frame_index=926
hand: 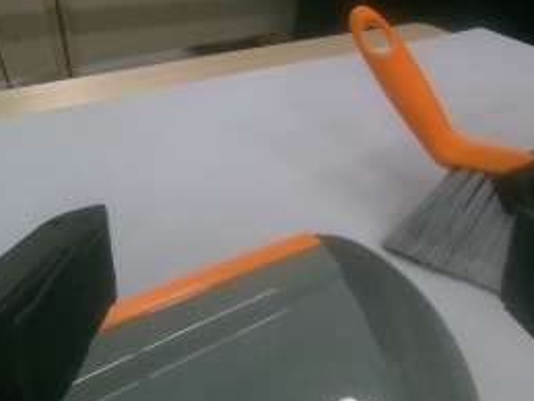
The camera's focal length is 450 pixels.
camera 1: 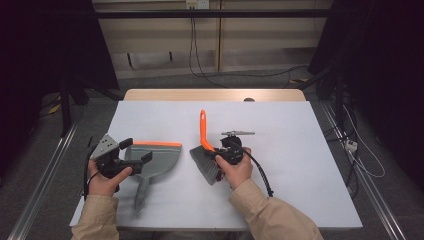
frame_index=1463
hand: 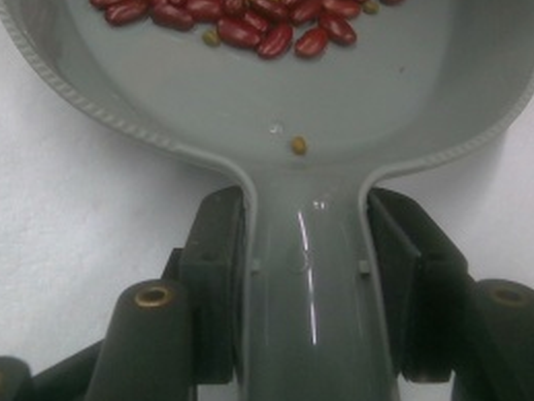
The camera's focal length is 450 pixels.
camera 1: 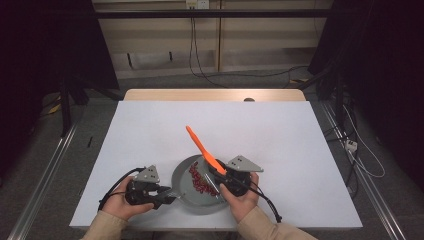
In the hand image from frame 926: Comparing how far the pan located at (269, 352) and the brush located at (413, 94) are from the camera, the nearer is the pan.
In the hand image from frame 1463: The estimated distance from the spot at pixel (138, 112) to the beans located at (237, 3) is 5.7 centimeters.
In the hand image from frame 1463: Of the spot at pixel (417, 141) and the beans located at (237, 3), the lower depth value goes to the spot at pixel (417, 141).
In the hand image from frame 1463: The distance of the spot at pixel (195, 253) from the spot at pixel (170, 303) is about 1.1 centimeters.
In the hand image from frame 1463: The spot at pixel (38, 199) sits 12.6 centimeters from the camera.
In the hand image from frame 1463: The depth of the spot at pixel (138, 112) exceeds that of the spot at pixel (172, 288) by 6.1 centimeters.
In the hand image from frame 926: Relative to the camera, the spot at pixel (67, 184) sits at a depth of 28.4 centimeters.
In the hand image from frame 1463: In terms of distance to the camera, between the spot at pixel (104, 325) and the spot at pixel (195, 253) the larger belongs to the spot at pixel (104, 325).
